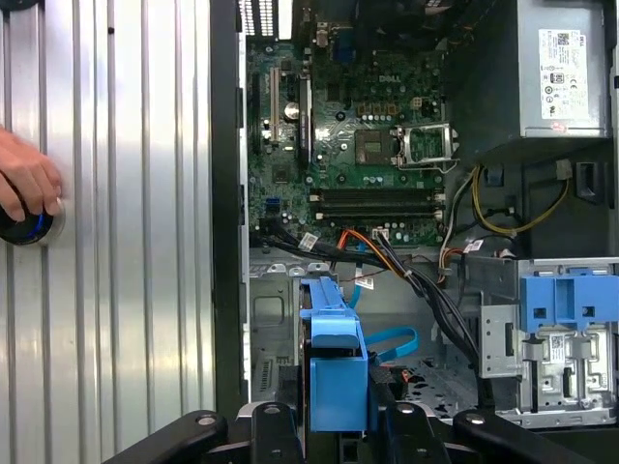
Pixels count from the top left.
Question: Is the spot at column 451, row 103 more remote from the camera than the spot at column 585, row 406? Yes or no?
Answer: yes

Question: Check: the spot at column 456, row 331 nearer than 250 mm to camera? Yes or no?
Answer: no

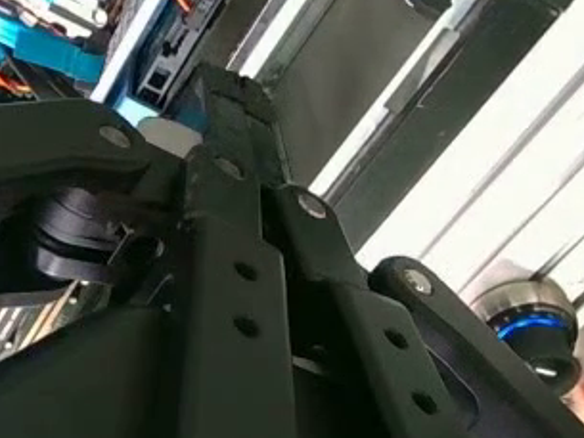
Question: Is the spot at column 305, row 14 more remote from the camera than the spot at column 475, row 169? Yes or no?
Answer: no

Question: Check: the spot at column 535, row 153 nearer than 330 mm to camera? Yes or no?
Answer: no

